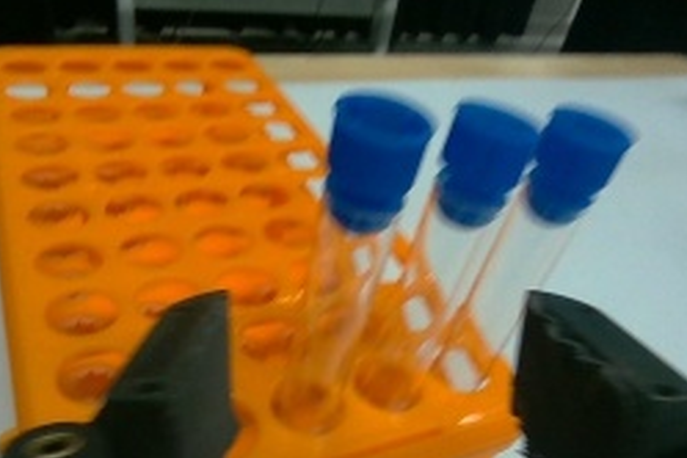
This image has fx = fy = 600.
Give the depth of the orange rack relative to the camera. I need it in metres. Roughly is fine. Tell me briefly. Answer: Depth: 0.22 m.
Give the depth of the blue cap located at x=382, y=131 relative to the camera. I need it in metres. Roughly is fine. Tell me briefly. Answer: Depth: 0.09 m.
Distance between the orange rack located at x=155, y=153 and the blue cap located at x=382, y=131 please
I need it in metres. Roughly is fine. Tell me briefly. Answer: It's about 0.15 m.
